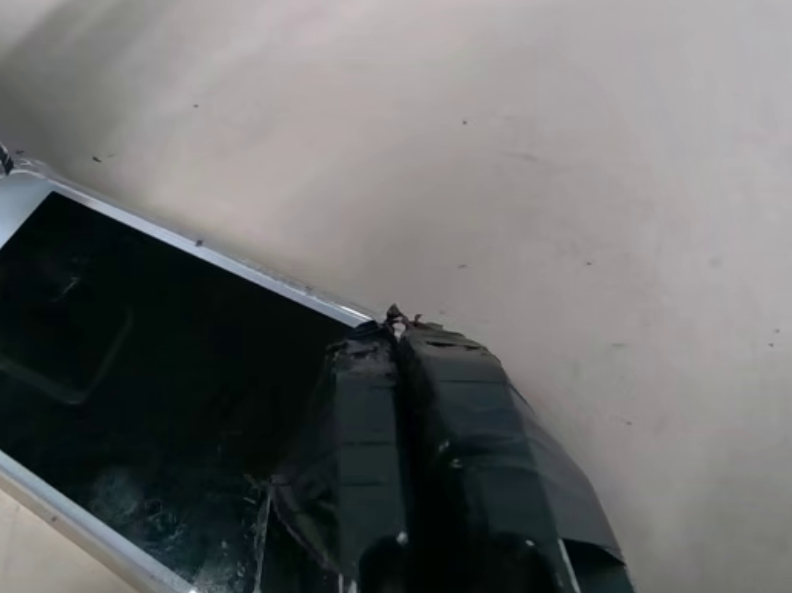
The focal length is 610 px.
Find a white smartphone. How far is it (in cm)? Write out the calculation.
Position in the image: (116, 367)
Edges: (40, 513), (164, 230)
Apparent size = sqrt((164 - 40)^2 + (513 - 230)^2) = 309 px
Real size: about 5.5 cm
Depth = focal length * real size / apparent size = 610 * 5.5 / 309 = 10.9 cm
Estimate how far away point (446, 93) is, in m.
0.131
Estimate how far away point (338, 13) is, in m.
0.147
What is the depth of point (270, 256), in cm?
11.4
